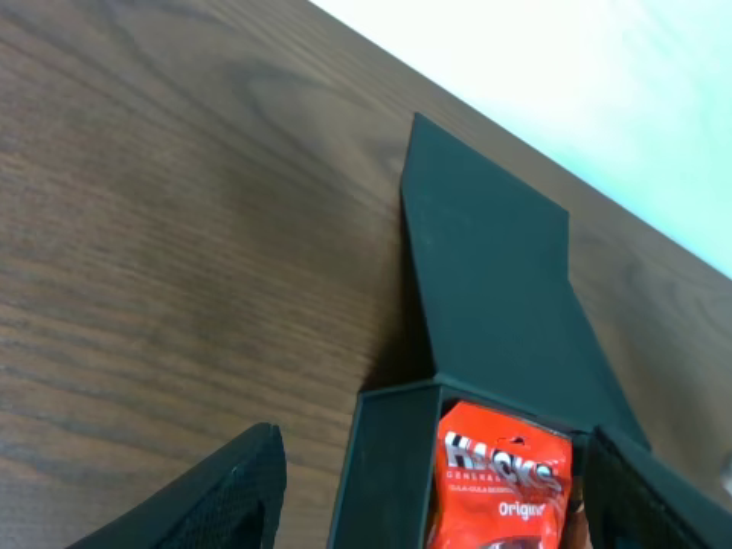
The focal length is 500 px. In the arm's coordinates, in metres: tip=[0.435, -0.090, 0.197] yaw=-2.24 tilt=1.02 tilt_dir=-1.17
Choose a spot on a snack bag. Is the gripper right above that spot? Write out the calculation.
Snack bag: at (504, 458)
Where the gripper would land: (170, 463)
Error right in the picture ≈ 0.166 m
Error up in the picture ≈ 0.006 m
Picture right, in the arm's axes = (cos(yaw), sin(yaw)) = (cos(-2.24), sin(-2.24)) = (-0.620, -0.784)
Picture up, in the arm's axes = (-sin(yaw), cos(yaw)) = (0.784, -0.620)
Move = error right · picture right + error up · picture up = 0.166 · (-0.620, -0.784) + 0.006 · (0.784, -0.620) = (-0.098, -0.134) m
Goal = tip + move = (0.435, -0.090) + (-0.098, -0.134) = (0.337, -0.224) m
Length of the move = √((-0.098)² + (-0.134)²) = 0.166 m
Lined up (within 0.02 m)? 0.166 ≥ 0.02, so no
